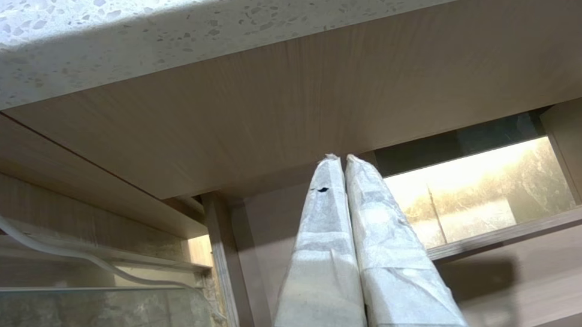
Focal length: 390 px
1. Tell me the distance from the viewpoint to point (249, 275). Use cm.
Its depth is about 65.3cm.
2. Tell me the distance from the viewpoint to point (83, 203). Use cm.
Its depth is about 41.8cm.
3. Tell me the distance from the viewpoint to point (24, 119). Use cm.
Its depth is about 26.0cm.
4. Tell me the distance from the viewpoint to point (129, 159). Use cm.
Its depth is about 35.2cm.
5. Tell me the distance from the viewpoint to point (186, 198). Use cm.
Its depth is about 53.4cm.
